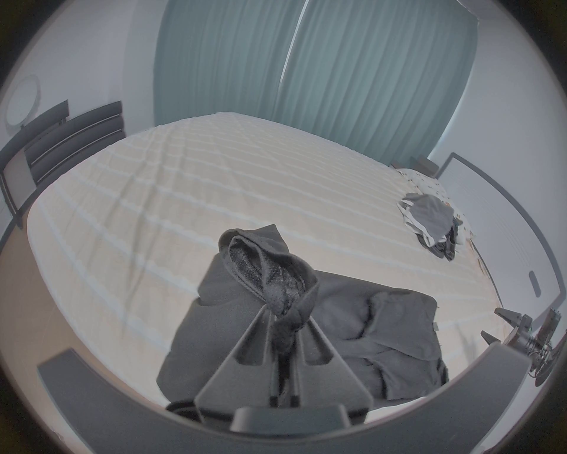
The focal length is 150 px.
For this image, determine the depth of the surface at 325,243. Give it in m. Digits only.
0.295

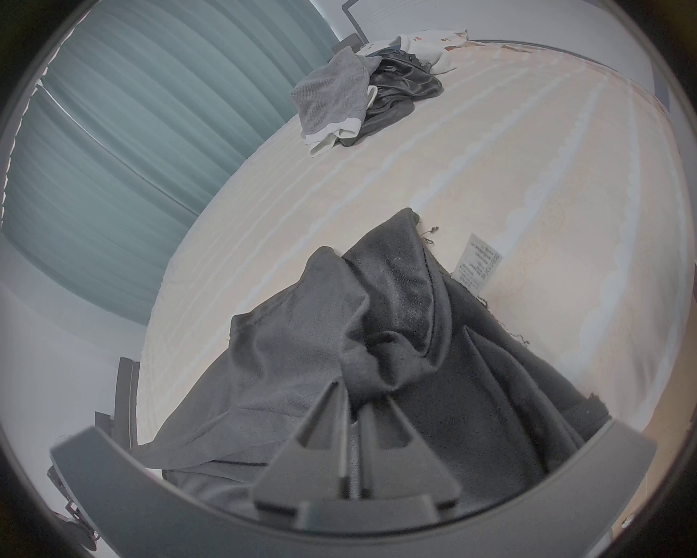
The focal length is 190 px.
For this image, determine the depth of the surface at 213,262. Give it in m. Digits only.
0.367

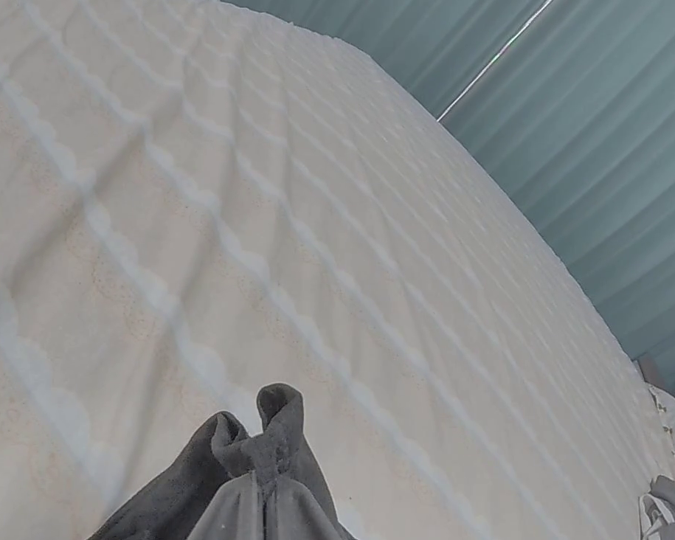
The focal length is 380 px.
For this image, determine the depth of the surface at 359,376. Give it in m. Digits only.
0.258

